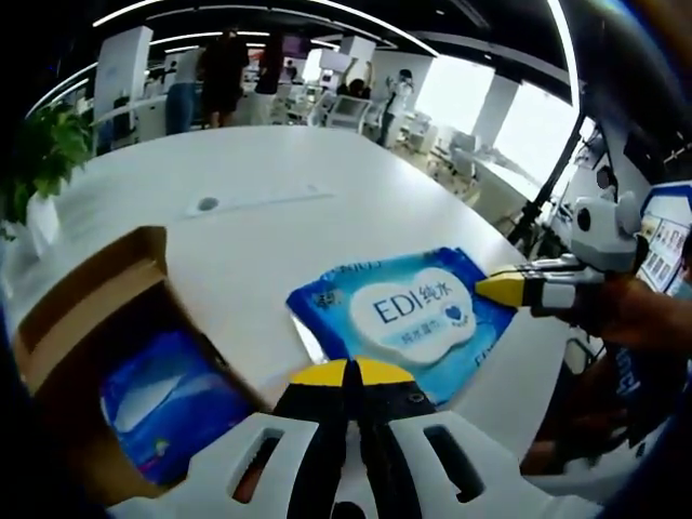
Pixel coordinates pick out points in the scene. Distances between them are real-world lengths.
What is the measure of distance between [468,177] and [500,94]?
7.842 ft

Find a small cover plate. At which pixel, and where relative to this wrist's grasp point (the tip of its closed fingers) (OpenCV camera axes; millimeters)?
[209,203], offset (-258, -149, 221)

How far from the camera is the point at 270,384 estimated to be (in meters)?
0.184

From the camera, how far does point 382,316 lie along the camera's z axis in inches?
5.85

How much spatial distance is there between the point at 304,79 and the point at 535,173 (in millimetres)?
4665

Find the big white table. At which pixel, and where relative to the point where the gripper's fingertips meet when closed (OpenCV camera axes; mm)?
(324, 184), offset (-63, -217, 369)

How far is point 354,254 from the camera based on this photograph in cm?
34.8

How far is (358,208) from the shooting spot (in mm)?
452

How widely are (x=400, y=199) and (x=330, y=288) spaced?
0.435 meters

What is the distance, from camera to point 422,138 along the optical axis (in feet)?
13.115

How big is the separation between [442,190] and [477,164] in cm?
163.6

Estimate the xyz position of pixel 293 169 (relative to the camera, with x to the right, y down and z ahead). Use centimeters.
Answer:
(-14.7, -21.8, 51.6)

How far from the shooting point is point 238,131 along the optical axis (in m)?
0.677

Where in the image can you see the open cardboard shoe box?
[81, 314]

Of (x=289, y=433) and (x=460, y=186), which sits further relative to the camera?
(x=460, y=186)

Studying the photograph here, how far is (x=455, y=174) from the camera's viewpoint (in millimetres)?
3289

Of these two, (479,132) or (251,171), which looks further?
(479,132)

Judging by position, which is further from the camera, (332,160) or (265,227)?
(332,160)

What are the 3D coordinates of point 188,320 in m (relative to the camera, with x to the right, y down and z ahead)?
(-0.112, 0.042, 0.121)

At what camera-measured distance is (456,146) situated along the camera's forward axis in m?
3.498
